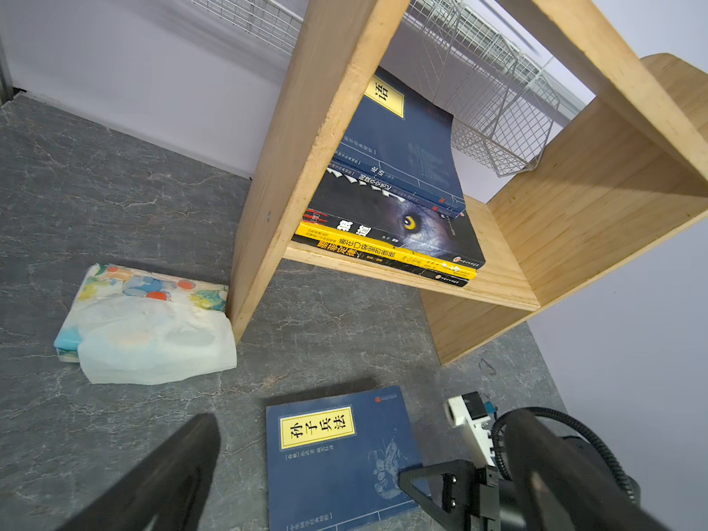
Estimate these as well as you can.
does the yellow title label at (317, 429) sit closer to the lens than the wooden shelf at (307, 151) does
Write 1 for yes and 0 for no. Answer: 0
Find the distance between the wooden shelf at (307, 151) and the white floral soft packet at (141, 326). Answer: 249 mm.
What's nearer the camera in this picture, the point at (517, 37) or the white floral soft packet at (141, 326)? Answer: The white floral soft packet at (141, 326).
